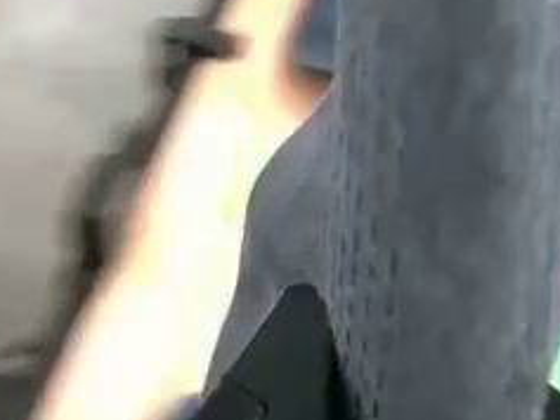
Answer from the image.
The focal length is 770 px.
Checking: how far is the point at (102, 338) from my camera right now? Use m. Answer in a sentence.
=> The point at (102, 338) has a depth from the camera of 0.433 meters.
Order the point at (412, 74) and the point at (168, 256) by distance to the camera: which is closest? Answer in a sentence.
=> Weighing the point at (412, 74) against the point at (168, 256) for camera distance, the nearer is the point at (412, 74).
Depth reading at the point at (521, 20)? Use m. Answer in a sentence.
=> The point at (521, 20) appears at a camera distance of 0.065 meters.
I'm wondering how far the point at (459, 340) is from the point at (504, 298). Use m. Answer in a sentence.
=> The point at (504, 298) and the point at (459, 340) sit about 0.005 meters from each other.
How big is the depth gap between the point at (261, 76) and the point at (459, 340)? Use m. Answer in a sentence.
=> The difference in camera distance, the point at (261, 76) minus the point at (459, 340), is 0.506 meters.
Next, the distance between the point at (261, 76) and the point at (168, 256). Use m. Answer in a sentence.
=> The distance of the point at (261, 76) from the point at (168, 256) is about 0.173 meters.
